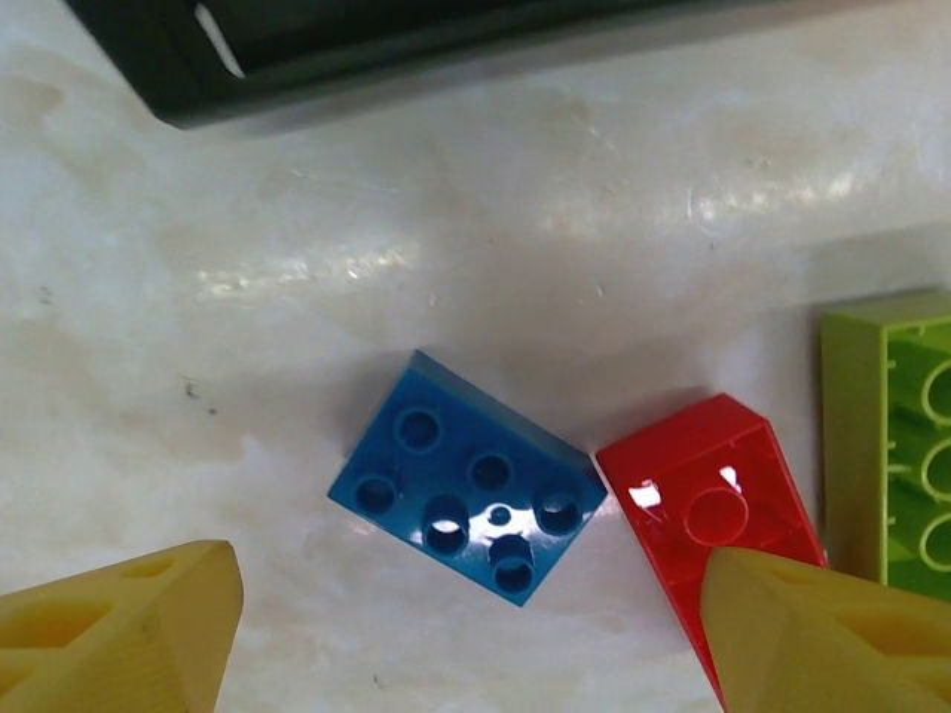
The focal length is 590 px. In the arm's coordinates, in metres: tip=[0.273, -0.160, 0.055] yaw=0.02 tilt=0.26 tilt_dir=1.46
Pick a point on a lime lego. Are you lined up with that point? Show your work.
Lime lego: at (892, 446)
Spot straight below the gripper: (466, 517)
Error right in the image ≈ 0.085 m
Error up in the image ≈ 0.013 m
Image right, in the arm's axes = (cos(yaw), sin(yaw)) = (cos(0.02), sin(0.02)) = (1.000, 0.020)
Image up, in the arm's axes = (-sin(yaw), cos(yaw)) = (-0.020, 1.000)
Move = error right × image right + error up × image up = 0.085 × (1.000, 0.020) + 0.013 × (-0.020, 1.000) = (0.085, 0.015) m
Goal = tip + move = (0.273, -0.160) + (0.085, 0.015) = (0.358, -0.145) m
Distance to move = √(0.085² + 0.015²) = 0.086 m
Lined up (within 0.02 m)? 0.086 ≥ 0.02, so no
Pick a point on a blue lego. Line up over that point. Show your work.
Blue lego: at (468, 476)
Spot straight below the gripper: (466, 517)
Error right in the image ≈ 0.000 m
Error up in the image ≈ 0.009 m
Image right, in the arm's axes = (cos(yaw), sin(yaw)) = (cos(0.02), sin(0.02)) = (1.000, 0.020)
Image up, in the arm's axes = (-sin(yaw), cos(yaw)) = (-0.020, 1.000)
Move = error right × image right + error up × image up = 0.000 × (1.000, 0.020) + 0.009 × (-0.020, 1.000) = (0.000, 0.009) m
Goal = tip + move = (0.273, -0.160) + (0.000, 0.009) = (0.273, -0.151) m
Distance to move = √(0.000² + 0.009²) = 0.009 m
Already lined up (within 0.02 m)? 0.009 < 0.02, so yes
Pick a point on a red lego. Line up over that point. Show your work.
Red lego: at (713, 498)
Spot straight below the gripper: (466, 517)
Error right in the image ≈ 0.049 m
Error up in the image ≈ 0.003 m
Image right, in the arm's axes = (cos(yaw), sin(yaw)) = (cos(0.02), sin(0.02)) = (1.000, 0.020)
Image up, in the arm's axes = (-sin(yaw), cos(yaw)) = (-0.020, 1.000)
Move = error right × image right + error up × image up = 0.049 × (1.000, 0.020) + 0.003 × (-0.020, 1.000) = (0.049, 0.004) m
Goal = tip + move = (0.273, -0.160) + (0.049, 0.004) = (0.322, -0.156) m
Distance to move = √(0.049² + 0.004²) = 0.049 m
Already lined up (within 0.02 m)? 0.049 ≥ 0.02, so no
